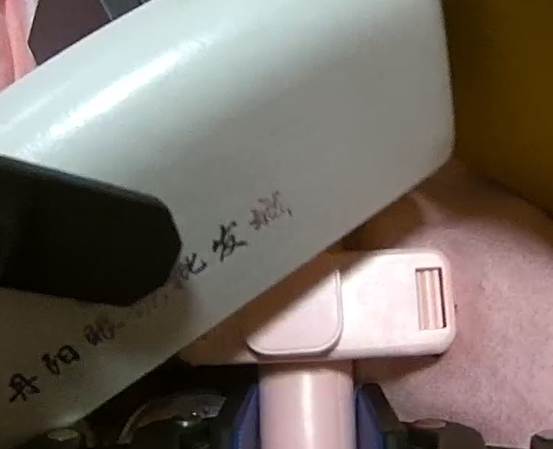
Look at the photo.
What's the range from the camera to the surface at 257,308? 10.9 cm
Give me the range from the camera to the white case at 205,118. 8.9 cm
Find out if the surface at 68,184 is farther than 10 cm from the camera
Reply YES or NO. NO
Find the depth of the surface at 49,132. 8.1 cm
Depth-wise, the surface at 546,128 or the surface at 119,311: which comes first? the surface at 119,311
